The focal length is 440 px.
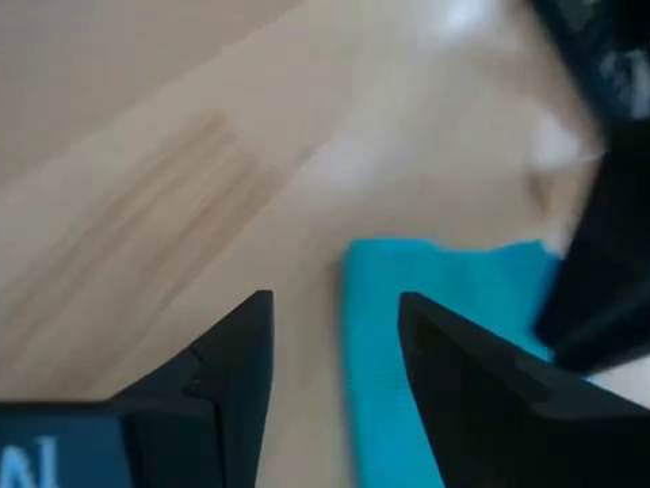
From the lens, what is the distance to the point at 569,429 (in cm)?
5.5

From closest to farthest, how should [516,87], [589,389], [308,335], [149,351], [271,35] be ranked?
[589,389] → [149,351] → [308,335] → [271,35] → [516,87]

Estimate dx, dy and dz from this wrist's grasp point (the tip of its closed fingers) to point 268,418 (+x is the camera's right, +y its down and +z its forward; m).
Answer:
(-0.016, 0.030, 0.011)

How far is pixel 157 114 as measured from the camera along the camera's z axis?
4.76 inches

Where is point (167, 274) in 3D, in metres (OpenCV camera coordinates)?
(-0.041, 0.008, 0.111)

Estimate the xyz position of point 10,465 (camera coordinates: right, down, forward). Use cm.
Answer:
(-2.5, 1.8, 3.3)

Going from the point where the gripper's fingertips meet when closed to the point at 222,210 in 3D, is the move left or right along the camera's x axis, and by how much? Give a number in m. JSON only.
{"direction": "left", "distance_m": 0.031}

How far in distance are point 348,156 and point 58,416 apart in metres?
0.154

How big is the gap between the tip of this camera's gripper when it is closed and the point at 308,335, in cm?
3.2

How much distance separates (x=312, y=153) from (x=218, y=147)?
0.040 m

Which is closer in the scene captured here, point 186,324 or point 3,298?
point 3,298

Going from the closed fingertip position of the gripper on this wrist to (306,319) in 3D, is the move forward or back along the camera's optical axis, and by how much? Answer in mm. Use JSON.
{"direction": "forward", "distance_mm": 31}

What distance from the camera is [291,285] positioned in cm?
13.9

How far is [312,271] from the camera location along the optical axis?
14.7cm

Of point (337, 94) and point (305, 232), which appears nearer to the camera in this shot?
point (305, 232)

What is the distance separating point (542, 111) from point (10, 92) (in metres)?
0.348

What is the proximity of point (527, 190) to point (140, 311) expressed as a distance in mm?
255

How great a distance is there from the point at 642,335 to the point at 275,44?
169 millimetres

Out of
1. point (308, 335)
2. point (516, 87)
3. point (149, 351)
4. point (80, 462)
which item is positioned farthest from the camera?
point (516, 87)

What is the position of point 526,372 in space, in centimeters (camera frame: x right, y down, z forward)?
(3.1, 2.0, 7.1)

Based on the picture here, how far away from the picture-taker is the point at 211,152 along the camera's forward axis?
131mm

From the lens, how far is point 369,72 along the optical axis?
20.1 cm

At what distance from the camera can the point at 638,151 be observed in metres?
0.152

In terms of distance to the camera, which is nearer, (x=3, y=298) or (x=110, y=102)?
(x=3, y=298)

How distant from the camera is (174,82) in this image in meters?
0.128

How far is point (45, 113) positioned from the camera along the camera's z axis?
0.100 metres

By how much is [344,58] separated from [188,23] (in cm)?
7.6
